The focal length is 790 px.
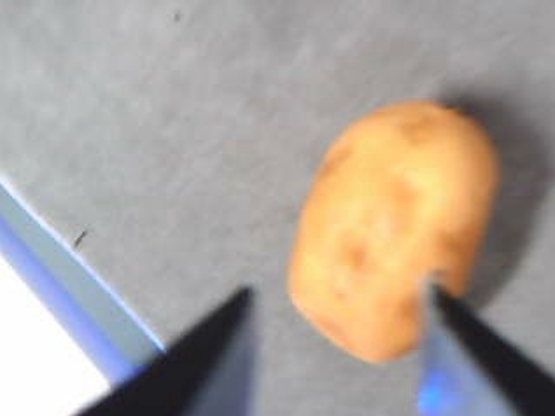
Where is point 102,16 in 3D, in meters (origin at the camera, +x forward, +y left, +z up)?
(0.366, 0.080, 0.088)

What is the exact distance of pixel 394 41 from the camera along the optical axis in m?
0.310

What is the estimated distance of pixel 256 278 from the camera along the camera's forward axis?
1.085 feet

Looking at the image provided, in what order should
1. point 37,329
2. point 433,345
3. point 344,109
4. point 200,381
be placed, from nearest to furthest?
1. point 200,381
2. point 433,345
3. point 344,109
4. point 37,329

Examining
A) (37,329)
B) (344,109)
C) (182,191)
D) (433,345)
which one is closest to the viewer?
(433,345)

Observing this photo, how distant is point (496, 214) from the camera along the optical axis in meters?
0.292

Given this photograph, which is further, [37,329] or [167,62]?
[37,329]

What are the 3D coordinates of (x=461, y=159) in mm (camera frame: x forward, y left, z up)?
(249, -59, 15)

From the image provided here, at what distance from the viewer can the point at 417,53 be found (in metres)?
0.306

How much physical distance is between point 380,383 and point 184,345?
0.213 meters

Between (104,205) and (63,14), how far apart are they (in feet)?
0.306

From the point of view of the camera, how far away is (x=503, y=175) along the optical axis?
0.291m

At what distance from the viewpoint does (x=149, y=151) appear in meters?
0.353

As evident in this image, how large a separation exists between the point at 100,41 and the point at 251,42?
76 millimetres

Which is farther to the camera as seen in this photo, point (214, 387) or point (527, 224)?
point (527, 224)

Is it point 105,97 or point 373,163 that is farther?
point 105,97

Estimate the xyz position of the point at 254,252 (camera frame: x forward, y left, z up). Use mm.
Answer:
(331, 9, -18)

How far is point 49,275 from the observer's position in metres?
0.373

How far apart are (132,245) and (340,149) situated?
0.412ft

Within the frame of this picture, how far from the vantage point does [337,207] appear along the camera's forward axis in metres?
0.261

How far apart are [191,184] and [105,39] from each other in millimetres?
82

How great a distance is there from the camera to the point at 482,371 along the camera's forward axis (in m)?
0.098

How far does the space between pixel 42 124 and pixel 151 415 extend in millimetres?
309
